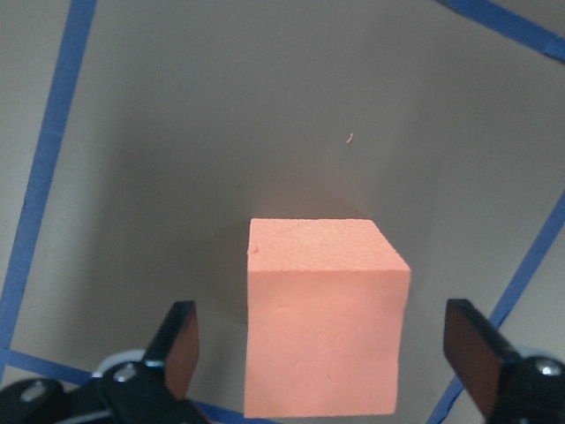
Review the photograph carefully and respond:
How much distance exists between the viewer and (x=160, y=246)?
203 mm

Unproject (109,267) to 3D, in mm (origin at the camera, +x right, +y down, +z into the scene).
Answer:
(-90, 28, 205)

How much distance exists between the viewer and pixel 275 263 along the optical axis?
151mm

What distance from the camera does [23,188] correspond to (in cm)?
19.2

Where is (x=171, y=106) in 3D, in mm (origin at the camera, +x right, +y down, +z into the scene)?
(-53, -47, 185)

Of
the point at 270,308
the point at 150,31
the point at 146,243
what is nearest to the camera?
the point at 270,308

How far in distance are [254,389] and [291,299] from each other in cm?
3.9

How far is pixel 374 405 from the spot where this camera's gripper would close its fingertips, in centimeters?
4.4

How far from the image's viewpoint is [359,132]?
0.193 meters

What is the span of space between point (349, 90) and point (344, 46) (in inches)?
0.74

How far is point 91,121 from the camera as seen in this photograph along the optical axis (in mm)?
185

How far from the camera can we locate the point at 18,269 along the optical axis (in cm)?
20.3

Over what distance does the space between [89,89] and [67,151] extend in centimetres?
3.0

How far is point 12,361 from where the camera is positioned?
0.712 feet

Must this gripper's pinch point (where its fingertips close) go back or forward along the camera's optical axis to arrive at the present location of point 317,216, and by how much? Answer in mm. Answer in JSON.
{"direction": "forward", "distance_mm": 44}

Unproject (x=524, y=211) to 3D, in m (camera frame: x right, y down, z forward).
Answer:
(0.119, 0.000, 0.208)

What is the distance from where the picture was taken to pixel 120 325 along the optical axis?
0.214 meters

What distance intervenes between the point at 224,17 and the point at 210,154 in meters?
0.059

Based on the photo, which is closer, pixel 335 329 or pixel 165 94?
pixel 335 329

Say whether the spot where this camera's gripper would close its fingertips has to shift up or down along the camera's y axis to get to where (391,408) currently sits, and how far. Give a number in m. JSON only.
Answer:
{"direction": "down", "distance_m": 0.039}

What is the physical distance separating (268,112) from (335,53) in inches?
1.55

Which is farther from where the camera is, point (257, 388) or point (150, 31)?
point (150, 31)

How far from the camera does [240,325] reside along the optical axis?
21.8cm

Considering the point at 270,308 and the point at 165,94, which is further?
the point at 165,94

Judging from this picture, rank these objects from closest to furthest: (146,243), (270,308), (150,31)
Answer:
(270,308) < (150,31) < (146,243)

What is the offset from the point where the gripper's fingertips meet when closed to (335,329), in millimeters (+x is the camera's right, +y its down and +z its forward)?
(5, 5, -7)

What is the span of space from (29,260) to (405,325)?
0.195m
